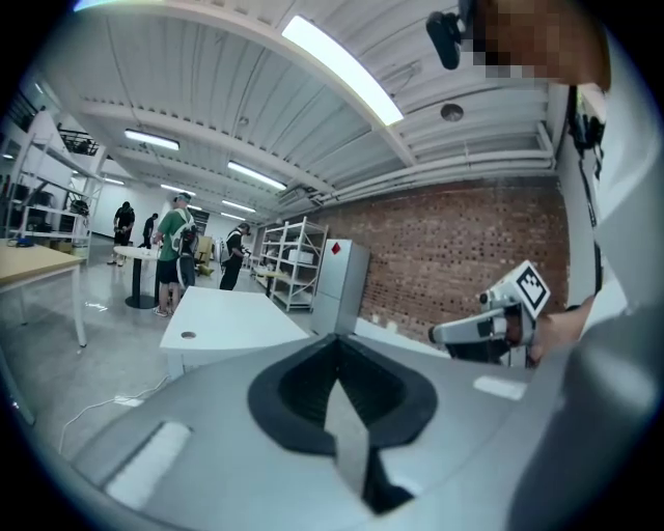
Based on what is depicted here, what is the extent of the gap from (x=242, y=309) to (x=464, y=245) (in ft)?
7.118

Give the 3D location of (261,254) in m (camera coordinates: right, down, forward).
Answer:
(-2.188, -0.159, 4.465)

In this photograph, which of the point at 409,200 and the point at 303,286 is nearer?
the point at 409,200

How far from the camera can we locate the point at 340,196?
287.5 centimetres

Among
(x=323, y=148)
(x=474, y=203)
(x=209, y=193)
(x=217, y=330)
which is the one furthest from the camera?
(x=209, y=193)

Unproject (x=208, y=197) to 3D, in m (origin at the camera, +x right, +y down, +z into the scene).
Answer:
(-4.251, -2.101, 4.210)

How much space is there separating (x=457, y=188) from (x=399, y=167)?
3.130 ft

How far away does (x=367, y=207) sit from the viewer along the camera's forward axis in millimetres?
2679

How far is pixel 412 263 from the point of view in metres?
1.933

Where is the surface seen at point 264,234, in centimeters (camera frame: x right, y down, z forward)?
(-244.6, -87.1, 512.6)

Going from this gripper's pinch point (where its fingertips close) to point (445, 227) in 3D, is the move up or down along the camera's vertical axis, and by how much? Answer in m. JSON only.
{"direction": "up", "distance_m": 0.452}

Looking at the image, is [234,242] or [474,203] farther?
[234,242]

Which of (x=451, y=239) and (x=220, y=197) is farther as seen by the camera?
(x=220, y=197)

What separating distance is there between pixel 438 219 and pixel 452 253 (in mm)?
483

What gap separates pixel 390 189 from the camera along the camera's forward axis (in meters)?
2.209

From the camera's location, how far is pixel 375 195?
8.544 feet

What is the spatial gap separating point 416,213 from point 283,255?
10.399 ft

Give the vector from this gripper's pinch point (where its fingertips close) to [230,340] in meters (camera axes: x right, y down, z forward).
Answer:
(-0.384, 0.241, 0.359)

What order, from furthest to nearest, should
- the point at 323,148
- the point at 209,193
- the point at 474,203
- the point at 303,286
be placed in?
the point at 209,193, the point at 303,286, the point at 323,148, the point at 474,203

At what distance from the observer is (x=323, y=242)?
334.8cm

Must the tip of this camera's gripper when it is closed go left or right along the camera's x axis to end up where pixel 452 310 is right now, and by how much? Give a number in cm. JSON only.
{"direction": "right", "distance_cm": 131.9}

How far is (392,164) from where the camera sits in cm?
213.1

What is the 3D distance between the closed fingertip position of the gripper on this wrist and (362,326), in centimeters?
243.8

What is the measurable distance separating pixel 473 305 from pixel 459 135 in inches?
75.31

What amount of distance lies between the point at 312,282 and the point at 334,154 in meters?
2.475

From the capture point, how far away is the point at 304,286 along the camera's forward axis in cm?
327.5

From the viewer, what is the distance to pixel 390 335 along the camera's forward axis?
1948mm
